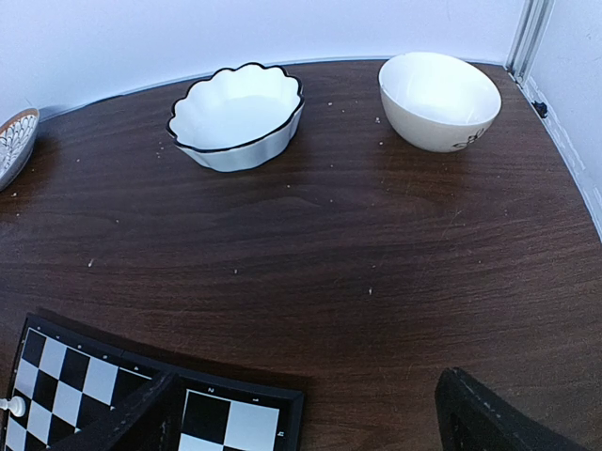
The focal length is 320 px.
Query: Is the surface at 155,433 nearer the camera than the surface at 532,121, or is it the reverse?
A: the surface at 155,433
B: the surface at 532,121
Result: A
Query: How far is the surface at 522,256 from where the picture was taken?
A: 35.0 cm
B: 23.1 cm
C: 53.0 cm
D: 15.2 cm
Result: B
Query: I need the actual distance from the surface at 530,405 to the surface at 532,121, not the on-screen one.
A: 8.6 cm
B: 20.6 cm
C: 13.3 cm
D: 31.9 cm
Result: D
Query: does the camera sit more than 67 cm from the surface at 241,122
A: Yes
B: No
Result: B
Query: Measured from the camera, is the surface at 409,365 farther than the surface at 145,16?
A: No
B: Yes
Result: A
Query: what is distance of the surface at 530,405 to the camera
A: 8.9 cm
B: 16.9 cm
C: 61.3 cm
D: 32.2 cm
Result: B
